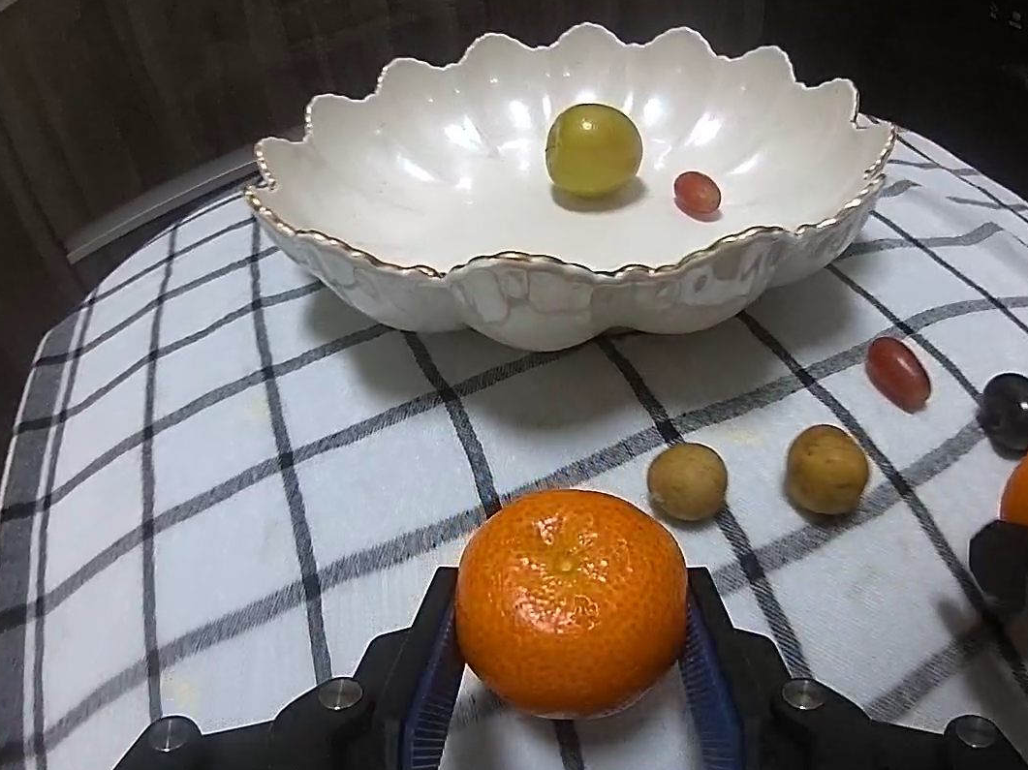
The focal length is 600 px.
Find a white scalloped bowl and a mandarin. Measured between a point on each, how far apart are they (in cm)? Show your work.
White scalloped bowl: pixel (419, 199), depth ≈ 29.1 cm
Mandarin: pixel (569, 596), depth ≈ 9.1 cm
Gap across the image ≈ 16.9 cm
Depth gap = 29.1 − 9.1 = 20.0 cm
Straight-line distance = √(gap across the image² + depth gap²) = √(16.9² + 20.0²) = 26.2 cm
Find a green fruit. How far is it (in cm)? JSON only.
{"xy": [590, 145], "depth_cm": 24.7}
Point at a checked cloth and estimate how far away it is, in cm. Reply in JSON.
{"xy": [246, 474], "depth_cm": 18.8}
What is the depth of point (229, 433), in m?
0.201
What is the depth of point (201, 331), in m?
0.243
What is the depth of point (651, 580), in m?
0.095
